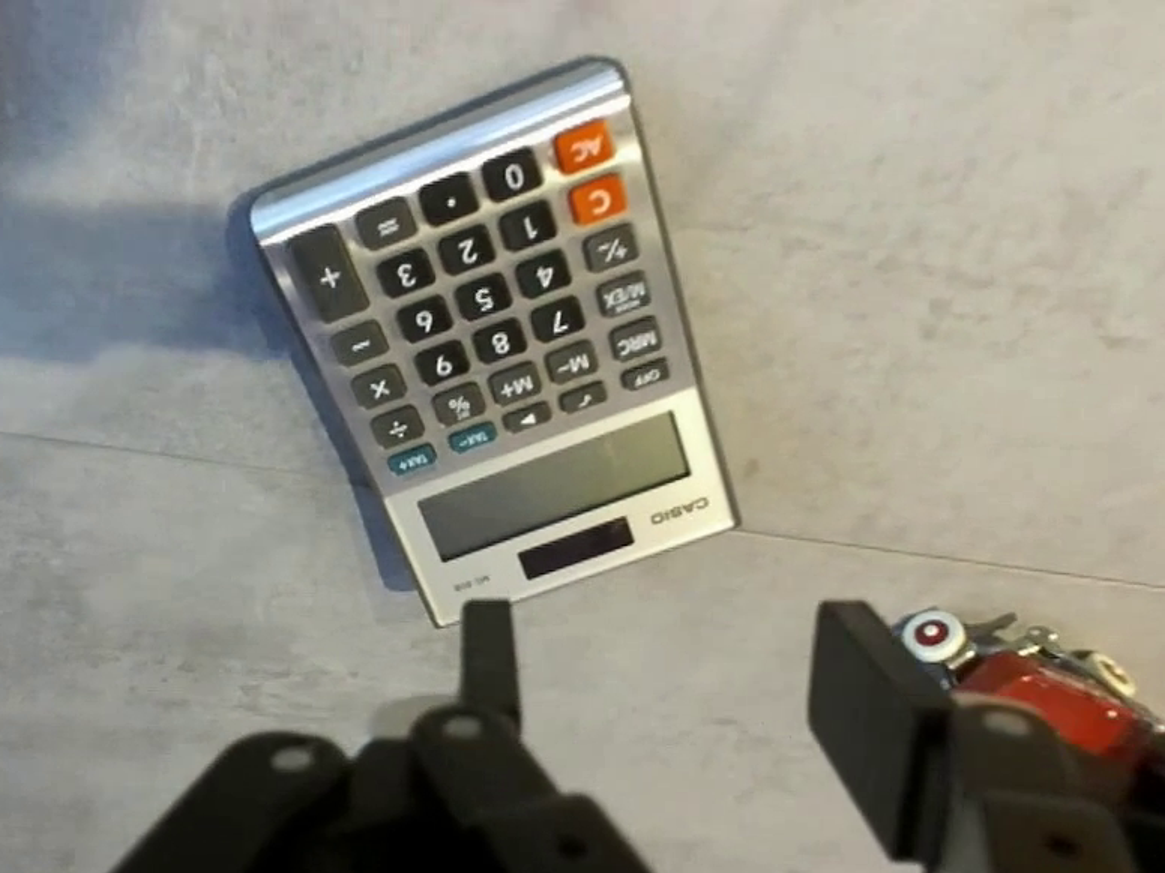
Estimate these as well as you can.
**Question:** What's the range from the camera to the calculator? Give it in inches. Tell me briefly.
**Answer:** 11.3 inches, roughly.

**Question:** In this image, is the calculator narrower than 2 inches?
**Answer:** no

